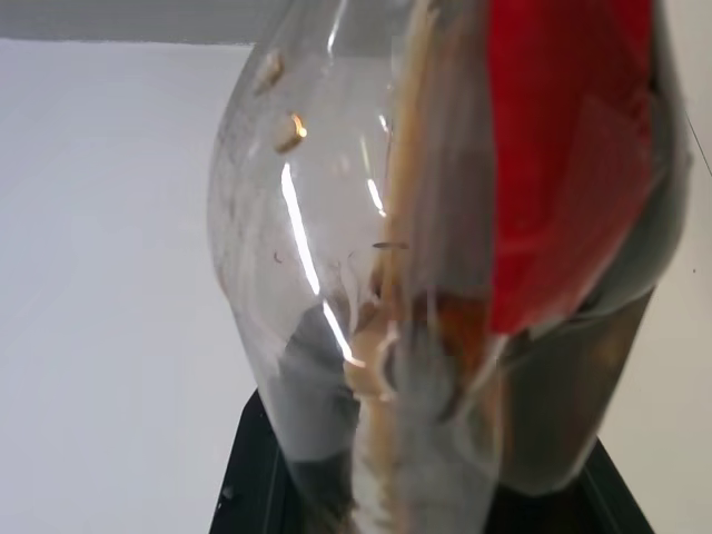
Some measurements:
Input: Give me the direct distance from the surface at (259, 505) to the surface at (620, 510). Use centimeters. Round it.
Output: 6
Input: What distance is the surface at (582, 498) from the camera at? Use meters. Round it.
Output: 0.06
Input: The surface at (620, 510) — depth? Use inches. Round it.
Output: 3
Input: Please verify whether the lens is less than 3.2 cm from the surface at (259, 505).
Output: No
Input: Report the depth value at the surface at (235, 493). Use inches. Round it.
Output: 2
